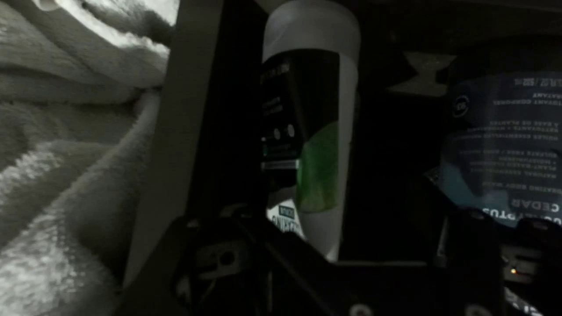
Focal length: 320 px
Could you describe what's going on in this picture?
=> It's a dim view into a dark box or drawer holding a couple of toiletry-style containers with printed labels. A fluffy pale towel or blanket lies along the left side, and dark gripper parts show at the bottom.
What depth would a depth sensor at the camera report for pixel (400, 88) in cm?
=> 21.1 cm
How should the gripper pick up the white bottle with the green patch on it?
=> Gently, closing on its two long sides.
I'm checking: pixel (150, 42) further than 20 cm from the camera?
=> no
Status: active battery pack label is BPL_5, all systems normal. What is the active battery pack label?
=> BPL_5
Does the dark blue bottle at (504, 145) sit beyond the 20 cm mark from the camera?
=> no
